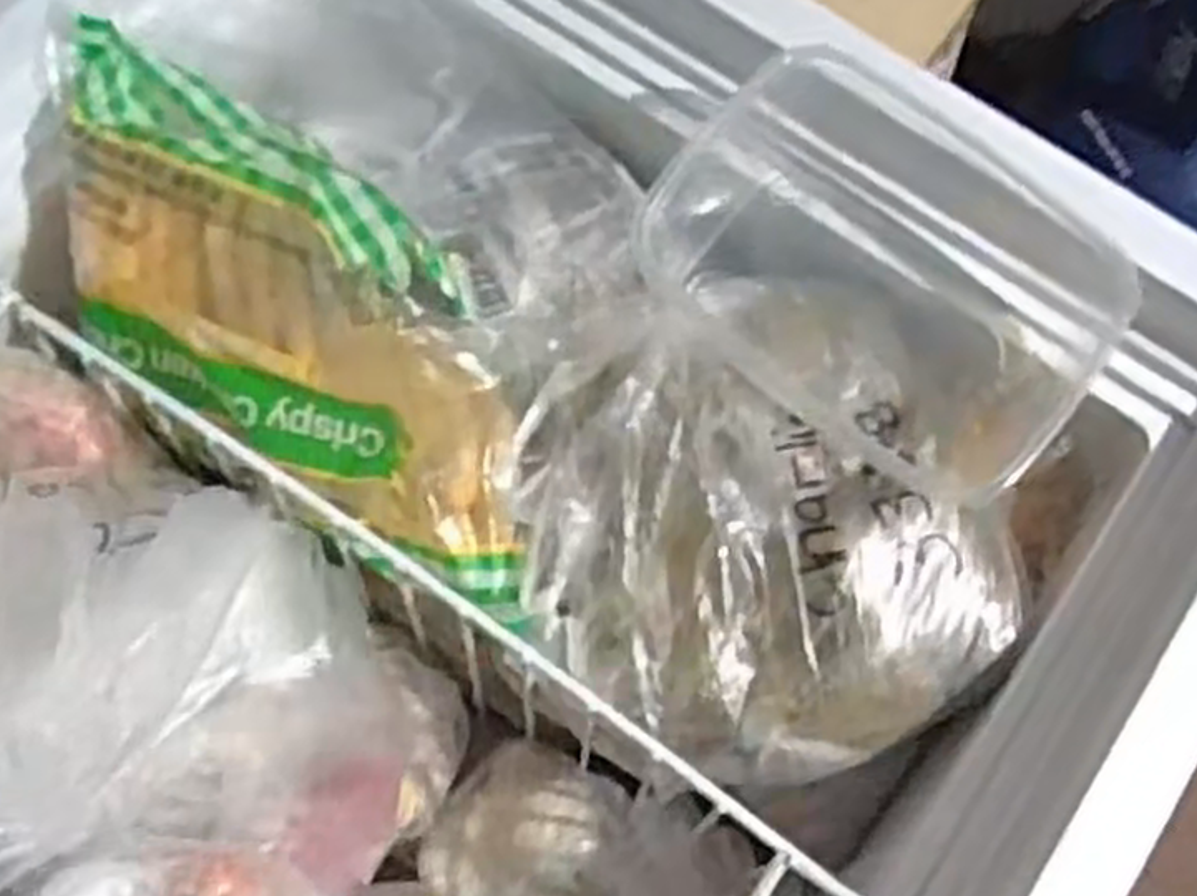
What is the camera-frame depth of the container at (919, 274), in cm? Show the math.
Edge pixels: (694, 135), (1071, 417)
Physical size across the line of sight ≈ 21.9 cm
Size in pixels = √((1071 - 694)² + (417 - 135)²) = 471 px
Focal length ≈ 1300 px
Distance = focal length · physical size / size in pixels = 1300 · 21.9 / 471 = 60.4 cm
